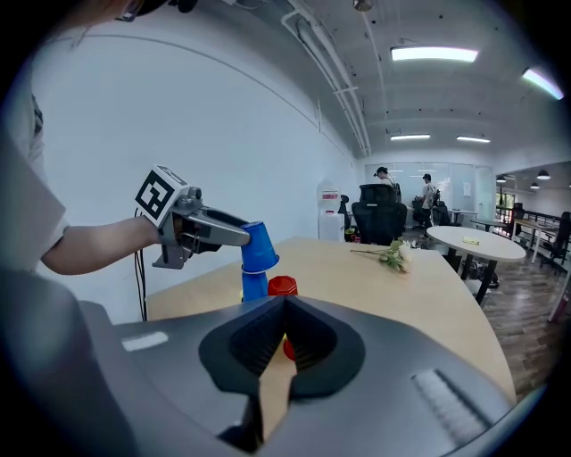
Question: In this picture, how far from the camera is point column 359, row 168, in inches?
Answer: 170.5

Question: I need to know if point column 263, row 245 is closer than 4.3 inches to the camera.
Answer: no

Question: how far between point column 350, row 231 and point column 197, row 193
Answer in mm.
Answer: 2273

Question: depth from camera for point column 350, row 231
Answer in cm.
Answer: 210.8

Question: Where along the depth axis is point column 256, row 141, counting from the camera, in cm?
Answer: 89.2

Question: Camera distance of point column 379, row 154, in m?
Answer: 3.789

